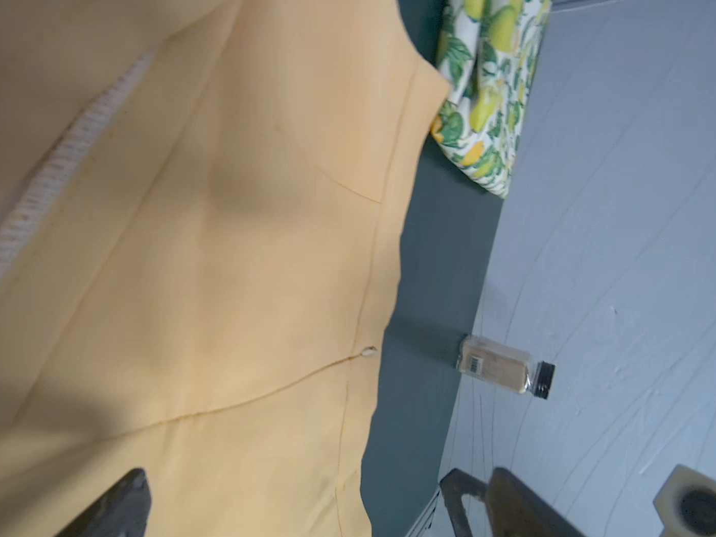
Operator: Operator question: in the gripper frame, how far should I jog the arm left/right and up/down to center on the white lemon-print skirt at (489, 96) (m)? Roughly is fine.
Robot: Right by 0.11 meters, up by 0.10 meters
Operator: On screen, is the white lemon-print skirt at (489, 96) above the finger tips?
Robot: Yes
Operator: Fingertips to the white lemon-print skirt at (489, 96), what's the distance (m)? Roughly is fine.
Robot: Roughly 0.24 meters
